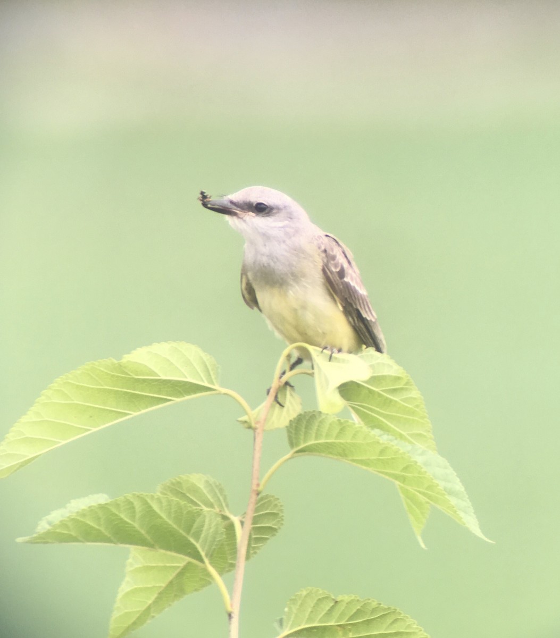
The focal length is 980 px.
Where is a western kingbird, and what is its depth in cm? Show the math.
Location: (298, 273)
Edges: (202, 191), (378, 351)
Size in the image = sqrt((378 - 202)**2 + (351 - 191)**2) = 238 px
Physical size ~ 10.8 cm
Depth = focal length * physical size / size in the image = 980 * 10.8 / 238 = 44.5 cm
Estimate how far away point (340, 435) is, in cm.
28.6
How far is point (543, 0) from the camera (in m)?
0.558
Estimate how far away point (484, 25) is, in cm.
55.6
